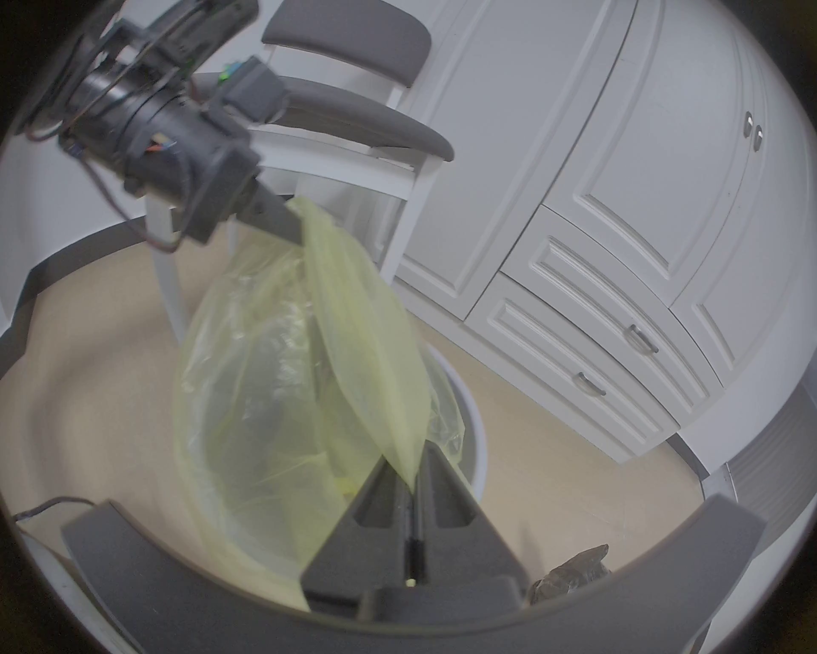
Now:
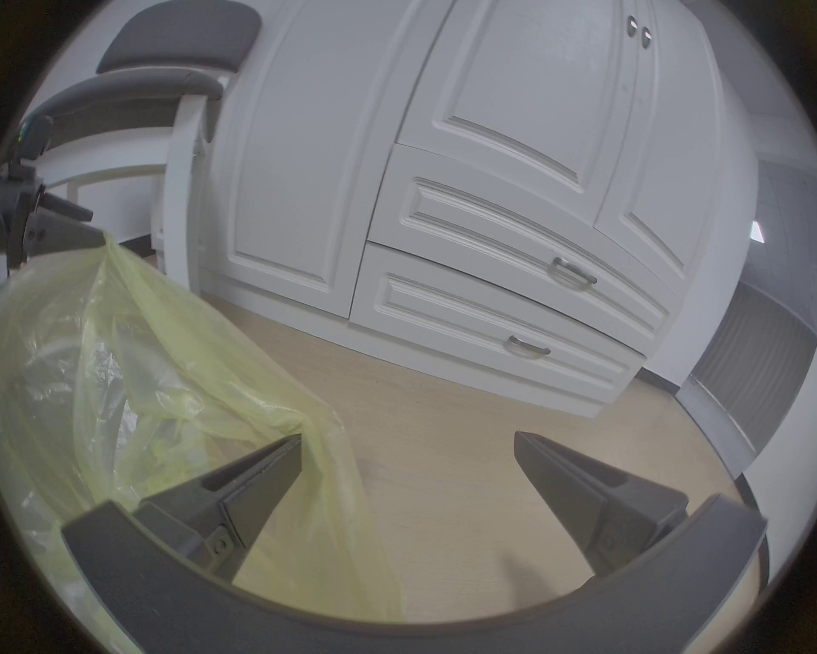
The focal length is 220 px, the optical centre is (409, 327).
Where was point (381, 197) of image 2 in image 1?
[519, 242]
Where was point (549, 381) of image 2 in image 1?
[597, 417]
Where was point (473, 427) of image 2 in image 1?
[530, 431]
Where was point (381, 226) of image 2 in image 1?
[512, 263]
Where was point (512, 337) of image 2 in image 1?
[580, 373]
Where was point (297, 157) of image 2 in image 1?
[458, 188]
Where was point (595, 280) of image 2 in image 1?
[657, 350]
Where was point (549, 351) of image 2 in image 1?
[605, 394]
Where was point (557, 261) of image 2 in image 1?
[632, 327]
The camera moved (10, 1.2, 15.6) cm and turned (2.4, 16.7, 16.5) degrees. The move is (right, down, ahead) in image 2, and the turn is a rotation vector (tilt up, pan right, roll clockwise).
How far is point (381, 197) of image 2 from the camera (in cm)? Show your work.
In image 1: (519, 242)
Lens distortion: too large to triangulate
Depth: about 35.5 cm
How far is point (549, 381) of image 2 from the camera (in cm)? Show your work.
In image 1: (597, 417)
Lens distortion: too large to triangulate
Depth: about 49.7 cm
